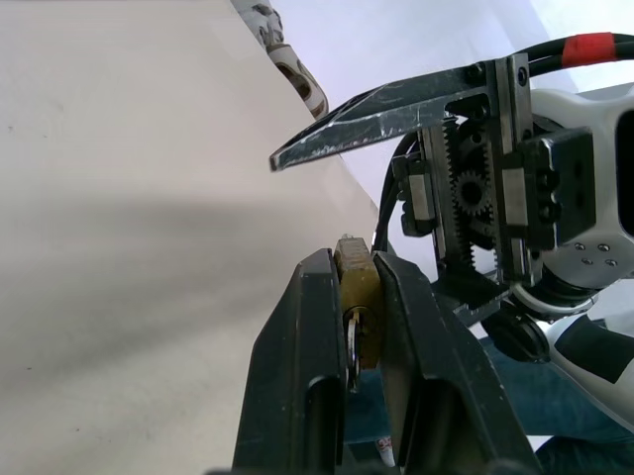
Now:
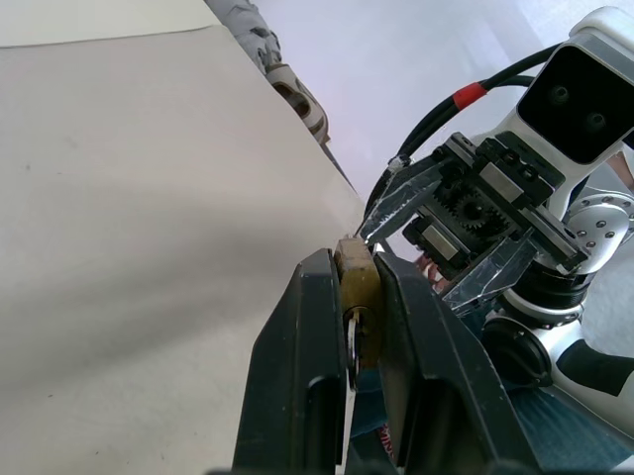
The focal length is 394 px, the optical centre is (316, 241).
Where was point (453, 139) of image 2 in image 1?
moved
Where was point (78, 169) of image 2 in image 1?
[67, 135]
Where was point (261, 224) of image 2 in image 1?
[255, 203]
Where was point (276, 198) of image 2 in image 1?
[273, 178]
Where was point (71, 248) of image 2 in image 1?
[57, 216]
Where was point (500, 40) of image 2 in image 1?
[507, 31]
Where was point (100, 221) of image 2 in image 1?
[89, 190]
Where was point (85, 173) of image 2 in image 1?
[75, 140]
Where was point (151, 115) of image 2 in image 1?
[146, 84]
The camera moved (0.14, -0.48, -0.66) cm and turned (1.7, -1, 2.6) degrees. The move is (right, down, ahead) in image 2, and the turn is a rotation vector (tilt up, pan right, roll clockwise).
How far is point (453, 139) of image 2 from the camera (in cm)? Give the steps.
In image 1: it moved, so can't triangulate
Depth by eye: about 17.5 cm
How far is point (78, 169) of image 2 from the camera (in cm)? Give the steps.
In image 1: (67, 135)
Lens distortion: small
Corrected for the turn = (67, 135) rotated by (-1.7, 1, -2.6) degrees = (74, 160)
Parallax in y = 160 - 169 = -9 px, too small to triangulate
Depth by eye: about 24.0 cm
